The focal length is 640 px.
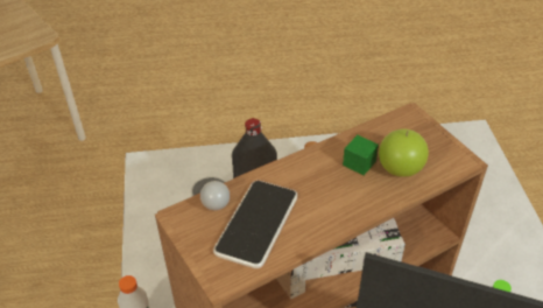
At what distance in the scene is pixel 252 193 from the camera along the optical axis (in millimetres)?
958

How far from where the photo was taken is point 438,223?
1155mm

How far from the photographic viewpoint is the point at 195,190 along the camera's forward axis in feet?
4.457

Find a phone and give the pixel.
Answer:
(255, 224)

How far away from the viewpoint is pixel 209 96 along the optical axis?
2.743 metres

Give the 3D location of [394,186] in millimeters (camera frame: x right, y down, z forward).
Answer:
(190, 49, 976)

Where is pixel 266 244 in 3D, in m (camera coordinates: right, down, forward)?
(-0.007, 0.126, 0.887)

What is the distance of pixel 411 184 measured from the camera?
38.48 inches

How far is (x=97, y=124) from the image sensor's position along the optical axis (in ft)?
8.591

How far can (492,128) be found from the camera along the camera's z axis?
2.578 m

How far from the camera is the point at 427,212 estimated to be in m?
1.174
